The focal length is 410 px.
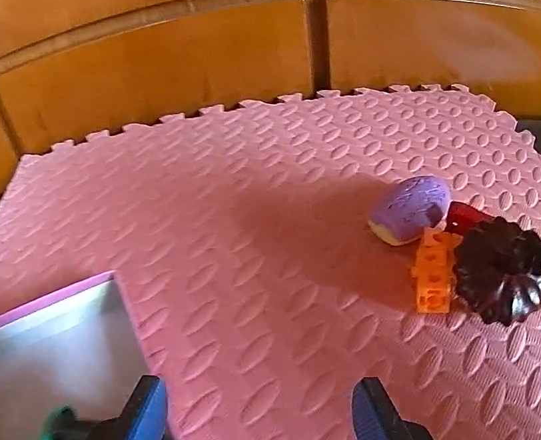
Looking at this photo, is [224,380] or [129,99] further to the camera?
[129,99]

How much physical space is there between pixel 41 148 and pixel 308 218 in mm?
358

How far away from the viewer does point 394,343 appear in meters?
0.221

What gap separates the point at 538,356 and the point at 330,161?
234 mm

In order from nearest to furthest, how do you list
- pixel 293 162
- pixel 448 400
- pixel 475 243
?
pixel 448 400 → pixel 475 243 → pixel 293 162

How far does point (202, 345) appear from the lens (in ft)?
0.751

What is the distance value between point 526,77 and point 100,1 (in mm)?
559

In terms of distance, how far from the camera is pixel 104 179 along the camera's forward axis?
374 millimetres

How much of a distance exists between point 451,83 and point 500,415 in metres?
0.440

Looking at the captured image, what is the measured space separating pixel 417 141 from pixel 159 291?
27.8 centimetres

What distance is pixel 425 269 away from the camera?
231 mm

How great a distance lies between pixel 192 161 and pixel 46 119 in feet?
0.703

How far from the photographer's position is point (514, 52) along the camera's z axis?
464mm

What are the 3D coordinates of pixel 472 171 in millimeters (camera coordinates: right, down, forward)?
(183, -49, 342)

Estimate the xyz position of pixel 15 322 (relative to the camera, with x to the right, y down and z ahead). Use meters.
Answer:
(-0.161, 0.060, 0.217)

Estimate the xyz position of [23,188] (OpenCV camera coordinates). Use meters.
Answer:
(-0.264, -0.042, 0.384)

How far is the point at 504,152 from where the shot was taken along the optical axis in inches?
14.43

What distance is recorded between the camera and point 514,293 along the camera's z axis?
197mm

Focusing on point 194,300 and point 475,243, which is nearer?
point 475,243

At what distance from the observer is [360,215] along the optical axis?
1.000 ft

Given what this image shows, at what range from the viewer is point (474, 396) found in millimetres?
189

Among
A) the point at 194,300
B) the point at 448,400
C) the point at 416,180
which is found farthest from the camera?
the point at 416,180

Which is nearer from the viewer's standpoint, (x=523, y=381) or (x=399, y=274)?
(x=523, y=381)
